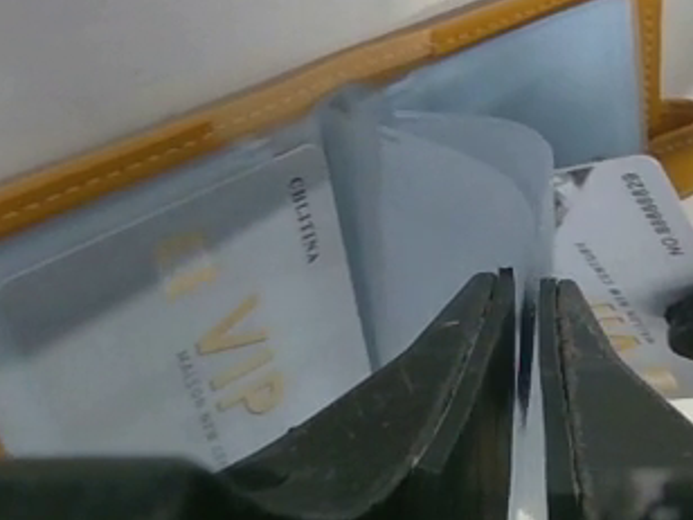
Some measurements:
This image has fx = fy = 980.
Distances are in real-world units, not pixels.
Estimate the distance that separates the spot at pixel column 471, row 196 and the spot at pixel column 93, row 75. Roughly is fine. ~6 centimeters
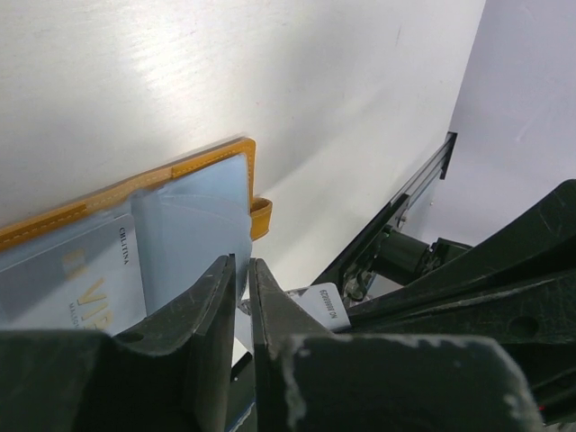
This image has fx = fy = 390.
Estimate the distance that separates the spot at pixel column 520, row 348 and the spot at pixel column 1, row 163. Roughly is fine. ~21 centimeters
